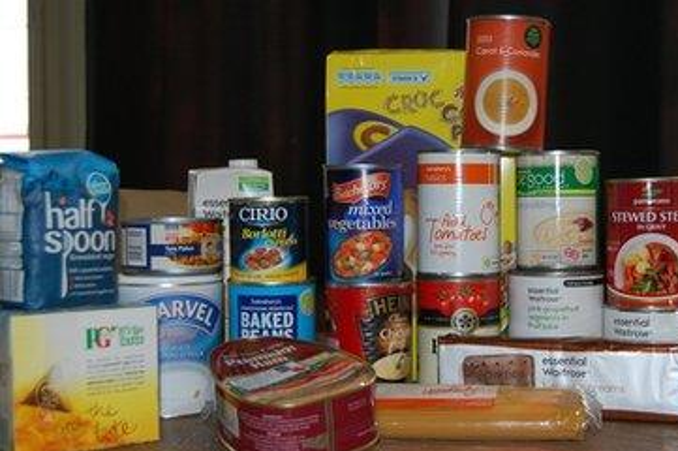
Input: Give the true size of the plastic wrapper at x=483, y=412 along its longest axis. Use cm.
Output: 16.3 cm
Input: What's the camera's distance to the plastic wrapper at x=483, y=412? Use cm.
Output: 115.4 cm
